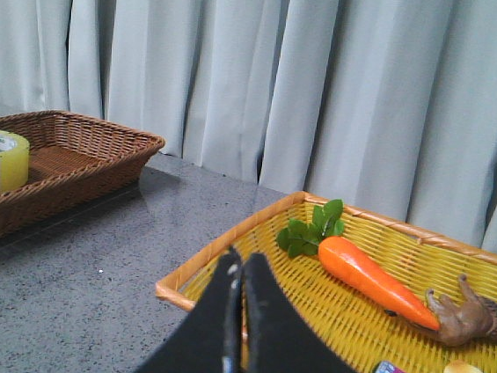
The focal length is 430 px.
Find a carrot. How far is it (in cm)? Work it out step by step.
Position in the image: (340, 257)
Endpoints: (319, 243), (439, 323)
Apparent size = sqrt((439 - 319)**2 + (323 - 243)**2) = 144 px
True size ~ 14.0 cm
Distance from the camera = focal length * true size / apparent size = 430 * 14.0 / 144 = 41.8 cm
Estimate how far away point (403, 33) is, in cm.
59.3
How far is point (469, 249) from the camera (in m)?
0.46
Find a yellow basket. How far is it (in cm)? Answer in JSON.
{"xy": [423, 259], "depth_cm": 47.7}
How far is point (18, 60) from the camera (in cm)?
91.3
